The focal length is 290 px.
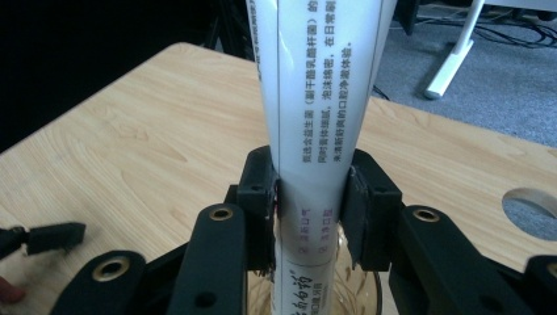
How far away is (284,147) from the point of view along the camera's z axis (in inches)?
3.20

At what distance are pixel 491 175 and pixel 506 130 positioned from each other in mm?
1038

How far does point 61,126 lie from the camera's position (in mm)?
396

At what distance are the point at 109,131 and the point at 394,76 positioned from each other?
51.13 inches

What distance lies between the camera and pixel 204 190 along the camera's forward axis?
0.972 feet

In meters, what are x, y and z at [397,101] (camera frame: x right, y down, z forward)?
(0.520, -0.242, 1.242)

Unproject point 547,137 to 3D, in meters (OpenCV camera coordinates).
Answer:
(0.970, -0.072, 1.023)

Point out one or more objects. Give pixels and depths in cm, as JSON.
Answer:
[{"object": "white tube", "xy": [315, 99], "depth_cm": 7.2}]

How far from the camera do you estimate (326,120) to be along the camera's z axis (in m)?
0.075

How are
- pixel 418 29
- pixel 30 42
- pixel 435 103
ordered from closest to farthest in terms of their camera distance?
pixel 30 42 → pixel 435 103 → pixel 418 29

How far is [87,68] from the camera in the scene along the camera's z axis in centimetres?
90.0

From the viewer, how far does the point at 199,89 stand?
416 mm

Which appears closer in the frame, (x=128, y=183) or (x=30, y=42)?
(x=128, y=183)

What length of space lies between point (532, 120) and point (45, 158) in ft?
4.804

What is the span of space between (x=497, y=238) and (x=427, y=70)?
1.339 metres

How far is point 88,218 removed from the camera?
11.47 inches

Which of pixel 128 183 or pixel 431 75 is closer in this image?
pixel 128 183

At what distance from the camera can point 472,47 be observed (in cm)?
143.1
